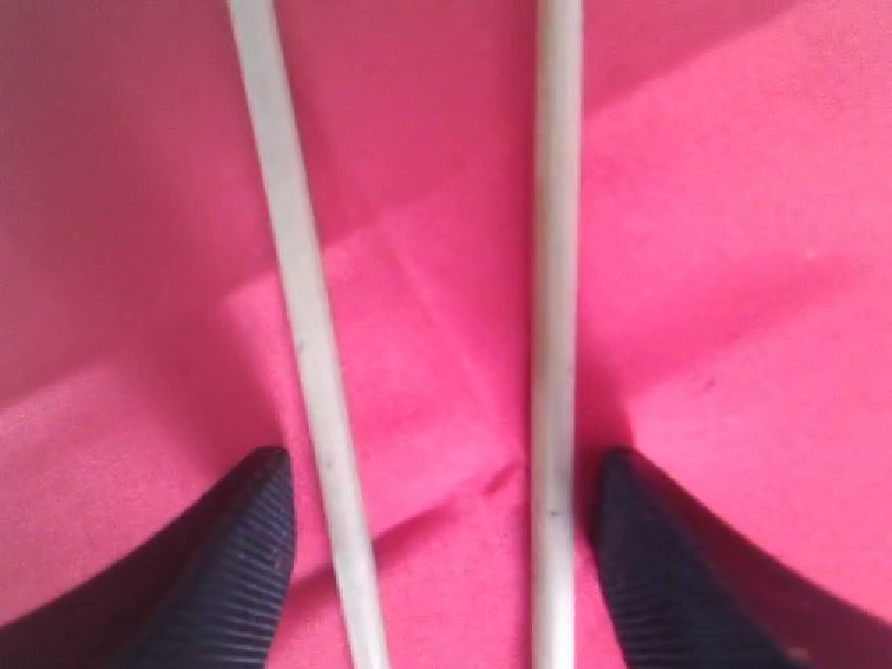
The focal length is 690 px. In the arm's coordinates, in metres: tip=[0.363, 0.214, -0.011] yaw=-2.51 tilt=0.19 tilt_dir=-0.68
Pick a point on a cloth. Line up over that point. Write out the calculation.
Cloth: pixel (735, 307)
Spot straight below the gripper: (452, 500)
Error right in the picture ≈ 0.046 m
Error up in the picture ≈ 0.034 m
Picture right, in the arm's axes = (cos(yaw), sin(yaw)) = (cos(-2.51), sin(-2.51)) = (-0.807, -0.590)
Picture up, in the arm's axes = (-sin(yaw), cos(yaw)) = (0.590, -0.807)
Move = error right × picture right + error up × picture up = 0.046 × (-0.807, -0.590) + 0.034 × (0.590, -0.807) = (-0.017, -0.055) m
New position = tip + move = (0.363, 0.214) + (-0.017, -0.055) = (0.346, 0.159) m
Length of the move = √((-0.017)² + (-0.055)²) = 0.058 m
Lined up before moving (within 0.02 m)? 0.058 ≥ 0.02, so no
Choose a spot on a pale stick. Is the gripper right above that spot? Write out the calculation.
Pale stick: pixel (255, 28)
Spot straight below the gripper: (452, 500)
Error right in the picture ≈ -0.033 m
Error up in the picture ≈ 0.077 m
Picture right, in the arm's axes = (cos(yaw), sin(yaw)) = (cos(-2.51), sin(-2.51)) = (-0.807, -0.590)
Picture up, in the arm's axes = (-sin(yaw), cos(yaw)) = (0.590, -0.807)
Move = error right × picture right + error up × picture up = -0.033 × (-0.807, -0.590) + 0.077 × (0.590, -0.807) = (0.072, -0.043) m
New position = tip + move = (0.363, 0.214) + (0.072, -0.043) = (0.435, 0.171) m
Length of the move = √(0.072² + (-0.043)²) = 0.084 m
Lined up (within 0.02 m)? 0.084 ≥ 0.02, so no
